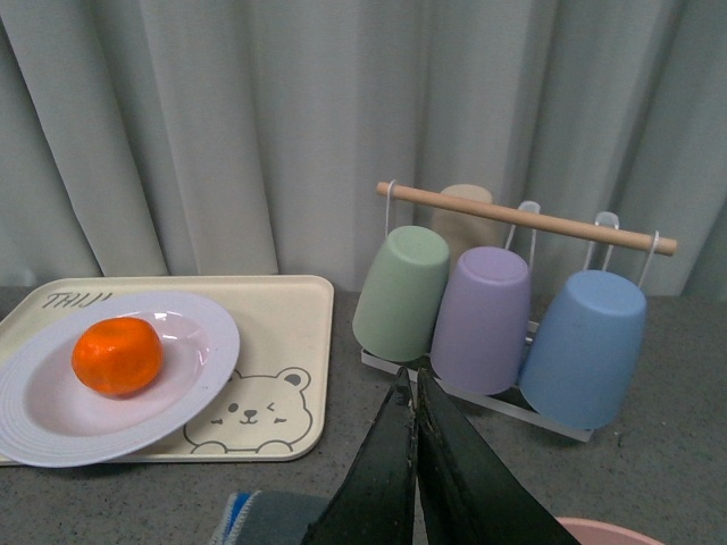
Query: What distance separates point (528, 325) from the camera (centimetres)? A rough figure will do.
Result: It's 36 centimetres away.
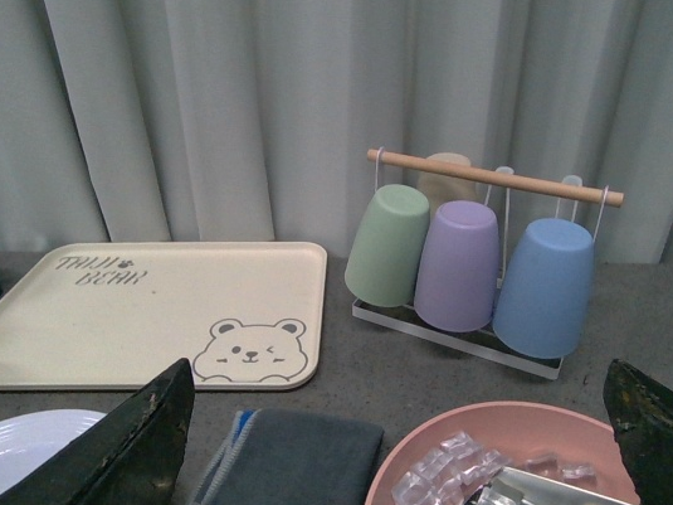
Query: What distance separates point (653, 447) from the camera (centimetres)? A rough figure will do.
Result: It's 8 centimetres away.
